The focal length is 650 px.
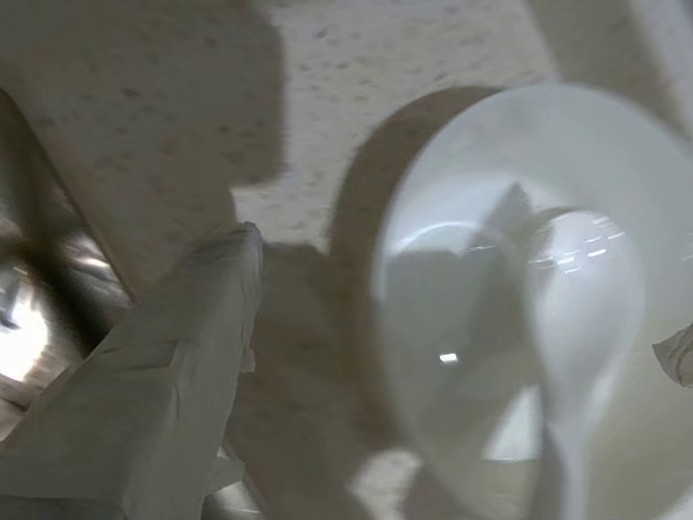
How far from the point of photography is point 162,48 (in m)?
0.192

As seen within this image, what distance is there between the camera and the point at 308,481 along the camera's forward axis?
0.185 meters

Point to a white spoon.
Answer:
[592,333]

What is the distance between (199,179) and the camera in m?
0.189

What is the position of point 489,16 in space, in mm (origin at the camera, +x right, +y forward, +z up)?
(49, 223, 83)

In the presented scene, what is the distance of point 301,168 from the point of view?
0.197 m

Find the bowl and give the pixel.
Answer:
[492, 333]

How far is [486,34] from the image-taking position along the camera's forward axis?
0.727 ft

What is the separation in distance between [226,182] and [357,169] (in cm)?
3.9

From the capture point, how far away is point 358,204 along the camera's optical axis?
7.87 inches

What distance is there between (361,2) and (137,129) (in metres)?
0.080

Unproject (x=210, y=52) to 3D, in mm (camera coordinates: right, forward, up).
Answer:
(-38, 195, 59)

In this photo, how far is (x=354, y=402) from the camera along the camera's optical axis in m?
0.191

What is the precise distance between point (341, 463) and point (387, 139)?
0.099 meters

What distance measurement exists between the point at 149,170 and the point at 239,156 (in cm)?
2.4

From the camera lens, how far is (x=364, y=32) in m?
0.209
